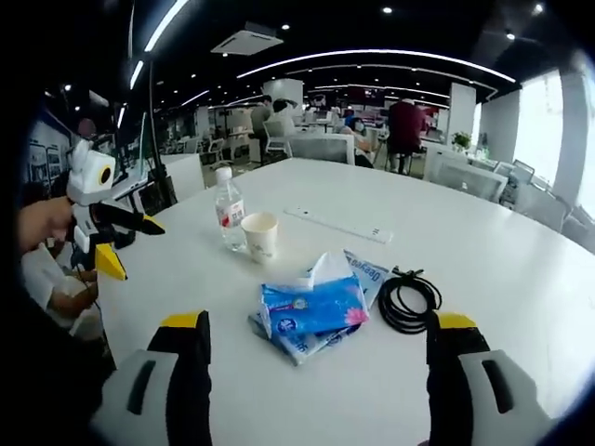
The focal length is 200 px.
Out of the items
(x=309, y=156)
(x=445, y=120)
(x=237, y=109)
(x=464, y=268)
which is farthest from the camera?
(x=237, y=109)

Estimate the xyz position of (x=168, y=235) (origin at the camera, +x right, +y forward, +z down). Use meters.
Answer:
(-0.434, 0.479, 0.025)

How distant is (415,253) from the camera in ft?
1.331

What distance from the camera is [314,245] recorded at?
1.442 ft

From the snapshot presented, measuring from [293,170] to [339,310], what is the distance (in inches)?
32.76

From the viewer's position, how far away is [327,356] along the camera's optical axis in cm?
22.8

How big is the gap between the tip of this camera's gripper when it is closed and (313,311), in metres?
0.129

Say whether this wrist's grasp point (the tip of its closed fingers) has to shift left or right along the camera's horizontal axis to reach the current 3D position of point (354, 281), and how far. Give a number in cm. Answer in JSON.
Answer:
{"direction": "right", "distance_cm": 4.7}

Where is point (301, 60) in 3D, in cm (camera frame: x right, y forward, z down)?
(-29.2, 378.5, -434.5)

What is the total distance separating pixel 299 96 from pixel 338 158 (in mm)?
4440

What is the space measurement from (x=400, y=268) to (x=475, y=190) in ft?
2.671

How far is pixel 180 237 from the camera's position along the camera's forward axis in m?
0.472

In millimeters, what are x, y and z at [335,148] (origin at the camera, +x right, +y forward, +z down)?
(131, 1087, -463)

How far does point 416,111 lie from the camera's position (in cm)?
195.7

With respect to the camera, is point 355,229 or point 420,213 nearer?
point 355,229

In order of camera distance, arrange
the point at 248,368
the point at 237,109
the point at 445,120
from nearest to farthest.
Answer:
the point at 248,368, the point at 445,120, the point at 237,109

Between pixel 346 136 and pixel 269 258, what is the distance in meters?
0.905

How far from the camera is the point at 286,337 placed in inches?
8.90

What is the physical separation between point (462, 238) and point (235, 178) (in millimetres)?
959

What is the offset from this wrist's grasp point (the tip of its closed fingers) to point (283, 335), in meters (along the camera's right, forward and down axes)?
(-0.049, 0.093, 0.082)

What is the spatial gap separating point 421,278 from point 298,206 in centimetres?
40.8

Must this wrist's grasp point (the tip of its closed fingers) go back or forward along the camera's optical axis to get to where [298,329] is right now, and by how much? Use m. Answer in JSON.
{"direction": "forward", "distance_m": 0.095}

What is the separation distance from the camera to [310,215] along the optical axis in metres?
0.560

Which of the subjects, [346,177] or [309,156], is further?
[309,156]

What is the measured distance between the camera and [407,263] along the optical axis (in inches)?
14.93

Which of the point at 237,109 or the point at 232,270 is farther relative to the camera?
the point at 237,109

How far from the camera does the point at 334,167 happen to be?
100.7 cm
